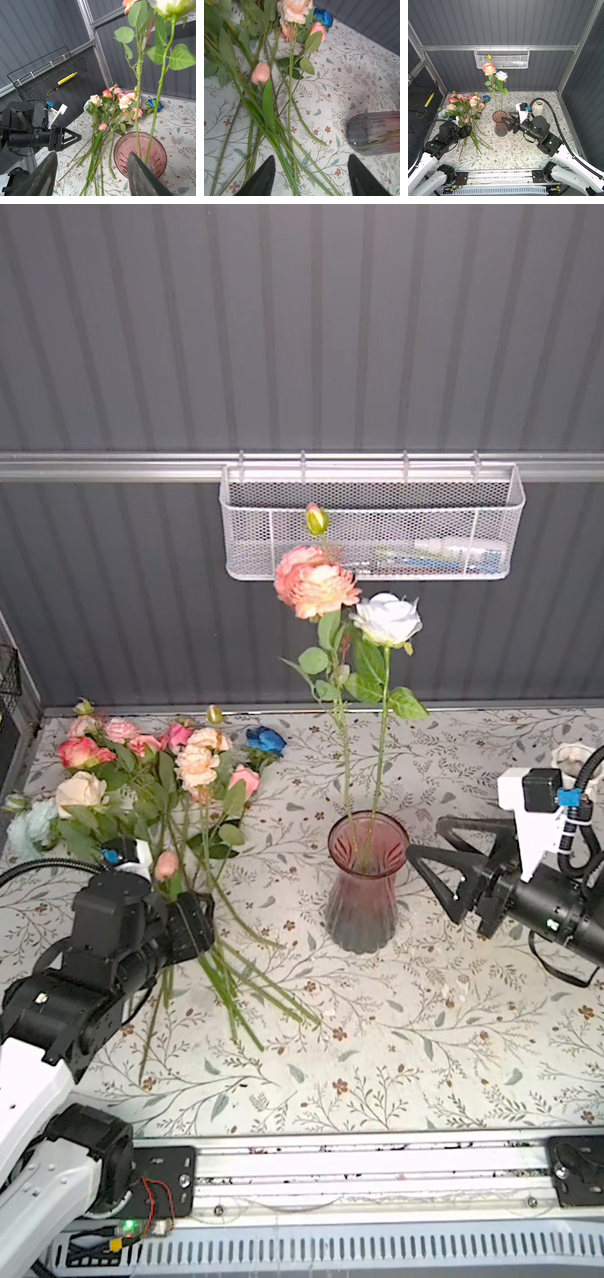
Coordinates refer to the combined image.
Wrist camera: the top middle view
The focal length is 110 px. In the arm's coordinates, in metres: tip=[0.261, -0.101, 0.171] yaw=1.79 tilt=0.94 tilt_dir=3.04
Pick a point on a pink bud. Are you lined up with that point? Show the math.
Pink bud: at (260, 72)
Going straight down, the gripper lands at: (280, 154)
Offset right in the picture ≈ -0.059 m
Offset up in the picture ≈ 0.136 m
Picture right, in the arm's axes = (cos(yaw), sin(yaw)) = (cos(1.79), sin(1.79)) = (-0.217, 0.976)
Picture up, in the arm's axes = (-sin(yaw), cos(yaw)) = (-0.976, -0.217)
Move = offset right * picture right + offset up * picture up = -0.059 * (-0.217, 0.976) + 0.136 * (-0.976, -0.217) = (-0.120, -0.087) m
Goal = tip + move = (0.261, -0.101) + (-0.120, -0.087) = (0.141, -0.188) m
Length of the move = sqrt((-0.120)^2 + (-0.087)^2) = 0.148 m
Lined up (within 0.02 m)? 0.148 >= 0.02, so no
